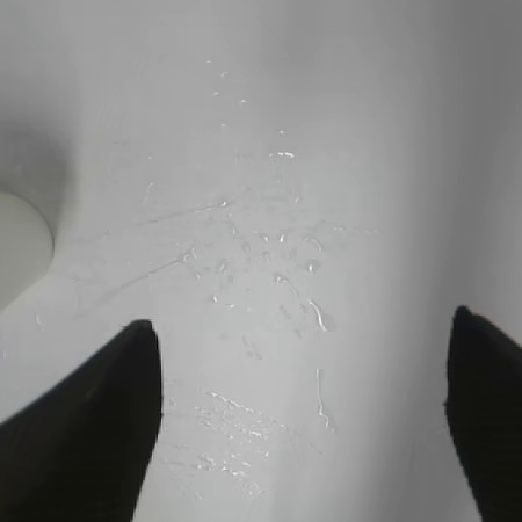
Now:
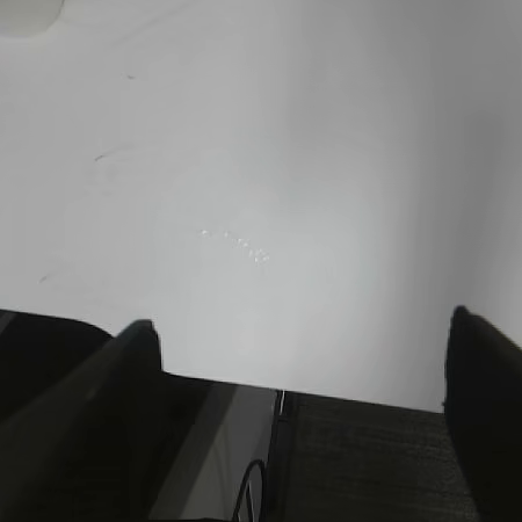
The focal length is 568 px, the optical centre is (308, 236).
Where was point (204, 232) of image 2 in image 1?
[195, 465]
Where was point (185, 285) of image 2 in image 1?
[178, 512]
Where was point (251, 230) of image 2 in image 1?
[241, 462]
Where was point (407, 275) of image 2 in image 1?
[396, 504]
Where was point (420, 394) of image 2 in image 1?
out of view
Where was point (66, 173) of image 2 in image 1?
hidden
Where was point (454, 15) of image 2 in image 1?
[439, 268]
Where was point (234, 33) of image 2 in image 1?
[219, 283]
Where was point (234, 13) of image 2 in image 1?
[219, 265]
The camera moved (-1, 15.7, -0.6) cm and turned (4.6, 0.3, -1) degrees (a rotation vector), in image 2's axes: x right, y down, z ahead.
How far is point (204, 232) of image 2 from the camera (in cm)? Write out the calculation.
Same point in image 1: (195, 465)
Lens distortion: small
With the camera's turn undone = (195, 465) rotated by (-4.6, -0.3, 1) degrees = (183, 518)
Disparity in y = 518 - 232 = 286 px
Pixels from centre = 518 - 236 = 282 px
Depth = (focal length × move down - pixels from centre × move ahead) / disparity = (568 × 15.7 - 282 × (-0.6)) / 286 = (8917.6 - (-169.2)) / 286 = 9086.8 / 286 = 31.8 cm
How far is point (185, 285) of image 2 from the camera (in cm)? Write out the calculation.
Same point in image 1: (178, 512)
Lens distortion: small
With the camera's turn undone = (178, 512) rotated by (-4.6, -0.3, 1) degrees = (164, 569)
Disparity in y = 569 - 285 = 284 px
Pixels from centre = 569 - 236 = 333 px
Depth = (focal length × move down - pixels from centre × move ahead) / disparity = (568 × 15.7 - 333 × (-0.6)) / 284 = (8917.6 - (-199.8)) / 284 = 9117.4 / 284 = 32.1 cm
